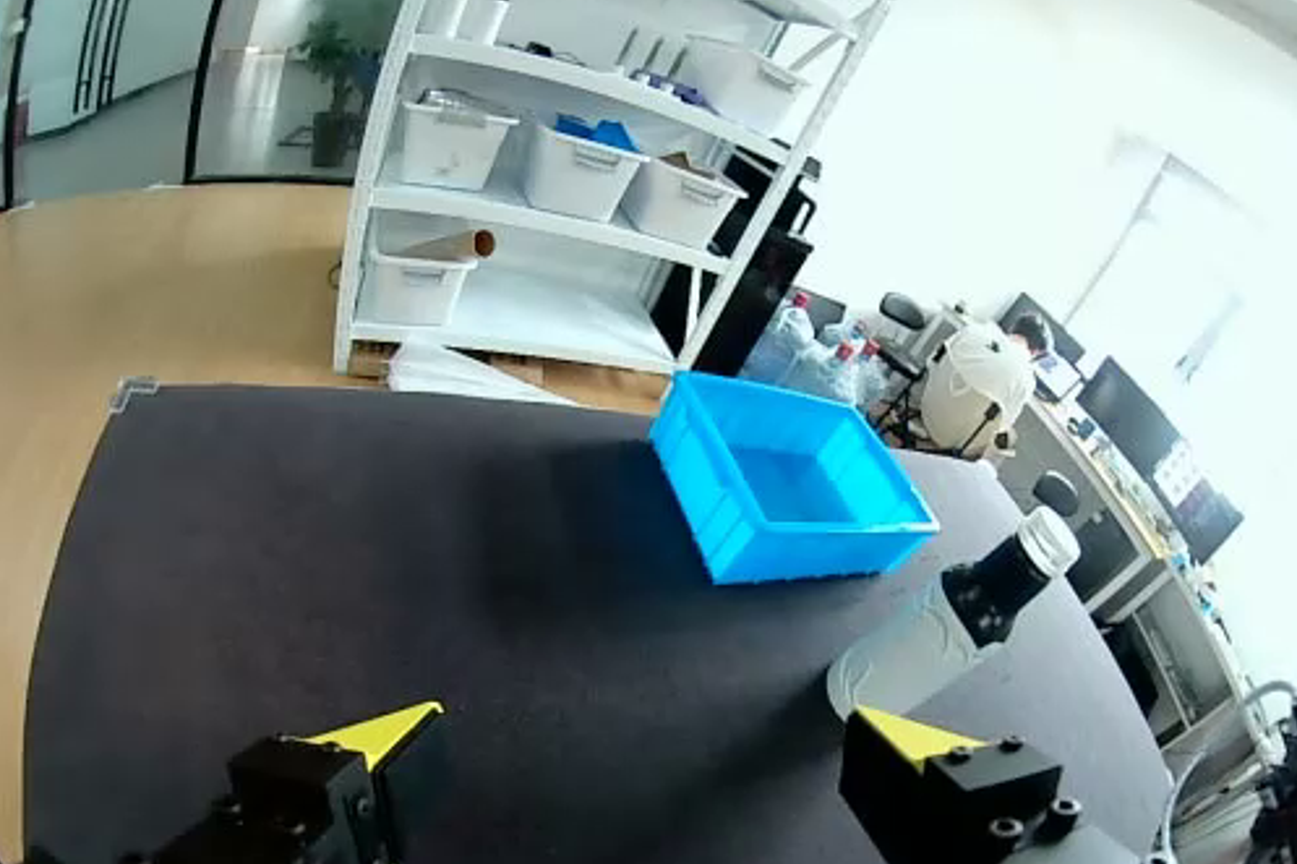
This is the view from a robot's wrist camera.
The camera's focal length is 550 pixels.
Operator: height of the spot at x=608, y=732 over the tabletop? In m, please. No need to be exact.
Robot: Its height is 0.00 m.
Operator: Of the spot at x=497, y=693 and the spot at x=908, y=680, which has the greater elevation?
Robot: The spot at x=908, y=680 is higher.
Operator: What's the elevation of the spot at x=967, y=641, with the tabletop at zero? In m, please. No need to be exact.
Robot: It's 0.11 m up.
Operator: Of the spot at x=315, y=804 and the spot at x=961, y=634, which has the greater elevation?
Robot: The spot at x=315, y=804 is higher.
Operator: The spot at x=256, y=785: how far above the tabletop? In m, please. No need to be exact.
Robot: Its height is 0.19 m.
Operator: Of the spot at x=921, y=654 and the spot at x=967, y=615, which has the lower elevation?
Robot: The spot at x=921, y=654 is lower.
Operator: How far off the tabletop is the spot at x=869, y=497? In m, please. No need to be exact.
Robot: It's 0.03 m up.
